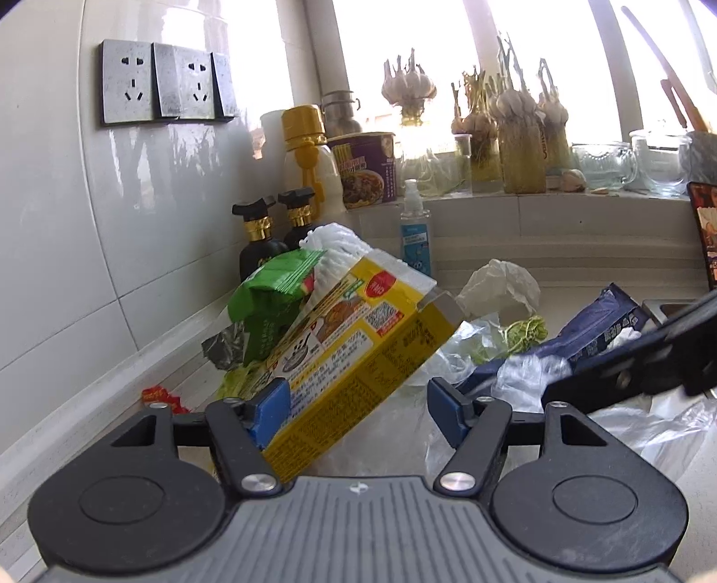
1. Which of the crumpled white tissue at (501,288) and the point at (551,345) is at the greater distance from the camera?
crumpled white tissue at (501,288)
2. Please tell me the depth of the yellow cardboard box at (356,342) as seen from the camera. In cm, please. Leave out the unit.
15.7
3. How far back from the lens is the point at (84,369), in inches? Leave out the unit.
7.4
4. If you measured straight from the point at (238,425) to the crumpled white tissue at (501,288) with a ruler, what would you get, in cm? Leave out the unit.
27.7
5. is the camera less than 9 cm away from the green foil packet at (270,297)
No
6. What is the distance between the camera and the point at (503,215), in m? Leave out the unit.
0.399
